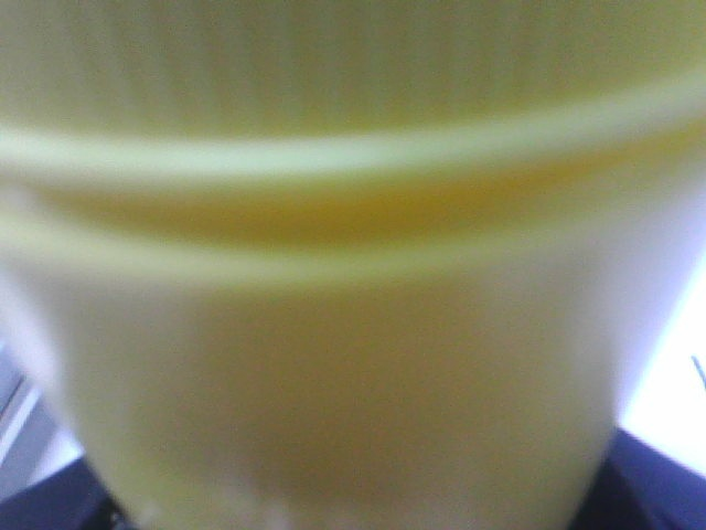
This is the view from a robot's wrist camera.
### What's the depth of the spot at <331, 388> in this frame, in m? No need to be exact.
0.20 m

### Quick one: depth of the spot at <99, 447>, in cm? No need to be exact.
21 cm

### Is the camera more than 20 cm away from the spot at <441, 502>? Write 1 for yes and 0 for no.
0

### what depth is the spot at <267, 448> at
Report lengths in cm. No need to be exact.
8 cm

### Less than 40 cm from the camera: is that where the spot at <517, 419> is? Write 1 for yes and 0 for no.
1

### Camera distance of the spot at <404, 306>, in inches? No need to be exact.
9 in

